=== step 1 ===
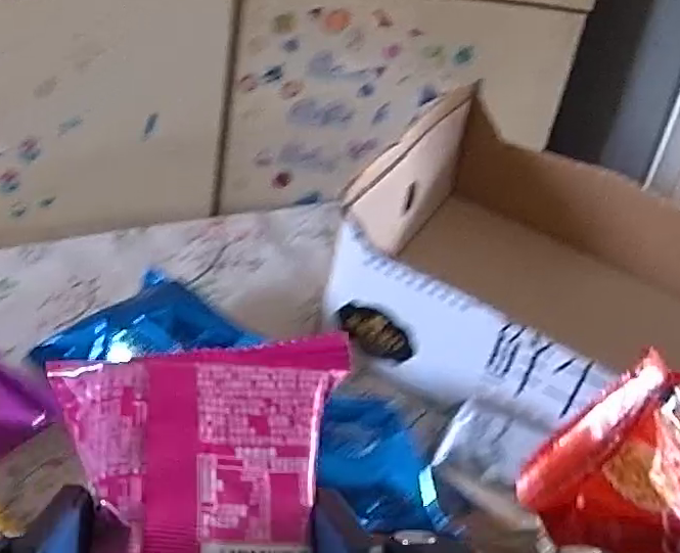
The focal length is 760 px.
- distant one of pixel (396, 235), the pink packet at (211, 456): pixel (396, 235)
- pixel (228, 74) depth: 0.418 metres
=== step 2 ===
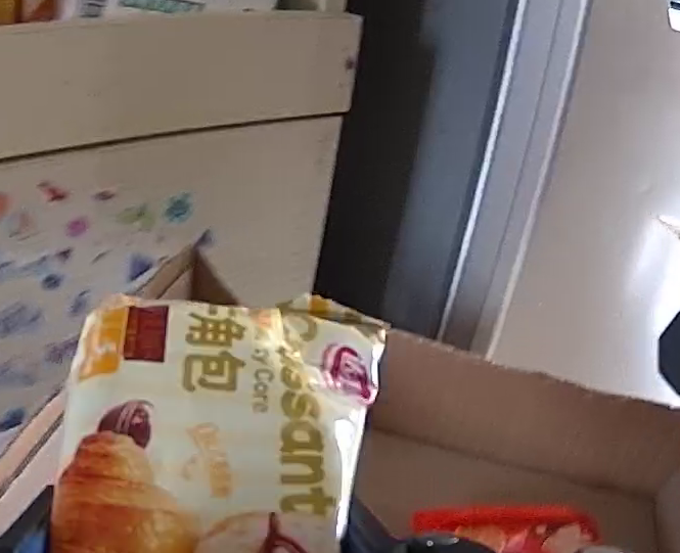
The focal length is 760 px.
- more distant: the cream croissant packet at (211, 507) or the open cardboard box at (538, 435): the open cardboard box
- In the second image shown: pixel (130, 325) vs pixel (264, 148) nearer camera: pixel (130, 325)
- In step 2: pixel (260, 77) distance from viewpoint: 0.375 metres
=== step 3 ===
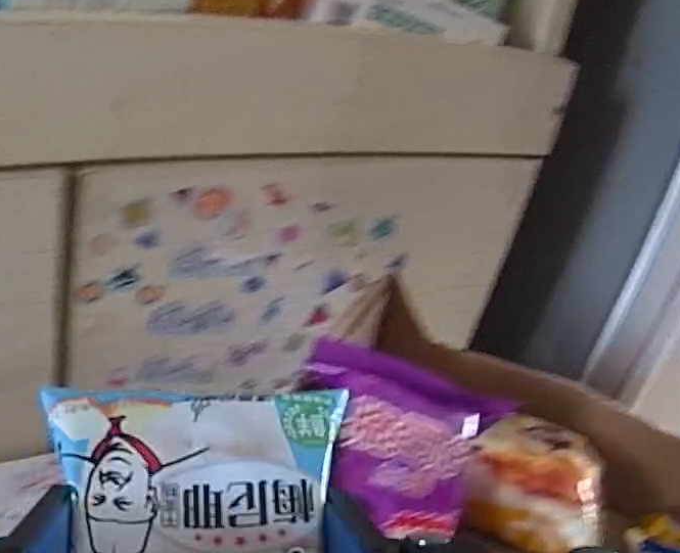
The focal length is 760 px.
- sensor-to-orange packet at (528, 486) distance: 0.320 metres
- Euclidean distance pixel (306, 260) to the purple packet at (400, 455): 0.120 metres
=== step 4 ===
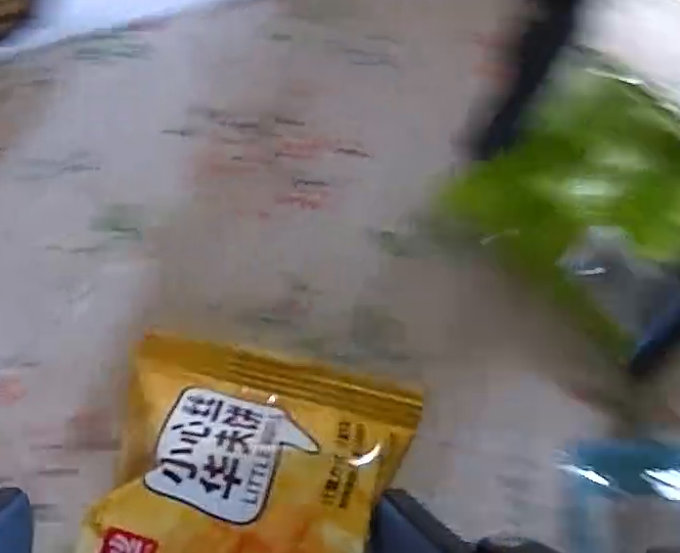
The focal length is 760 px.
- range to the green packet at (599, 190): 0.200 metres
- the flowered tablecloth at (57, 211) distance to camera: 0.207 metres
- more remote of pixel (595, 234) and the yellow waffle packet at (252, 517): pixel (595, 234)
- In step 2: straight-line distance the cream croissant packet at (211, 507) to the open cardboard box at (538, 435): 0.286 metres
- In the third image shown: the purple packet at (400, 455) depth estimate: 0.282 metres
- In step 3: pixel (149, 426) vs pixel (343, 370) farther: pixel (343, 370)
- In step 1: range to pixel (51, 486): 0.281 metres
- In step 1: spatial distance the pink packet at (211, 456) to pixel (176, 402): 0.013 metres
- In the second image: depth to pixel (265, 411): 0.136 metres
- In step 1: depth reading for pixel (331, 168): 0.492 metres
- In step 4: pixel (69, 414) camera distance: 0.172 metres
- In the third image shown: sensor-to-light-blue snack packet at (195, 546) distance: 0.132 metres
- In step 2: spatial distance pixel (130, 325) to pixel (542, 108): 0.317 metres
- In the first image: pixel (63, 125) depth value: 0.388 metres
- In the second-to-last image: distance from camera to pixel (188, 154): 0.305 metres
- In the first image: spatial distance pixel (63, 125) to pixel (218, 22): 0.101 metres
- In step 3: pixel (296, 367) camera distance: 0.408 metres
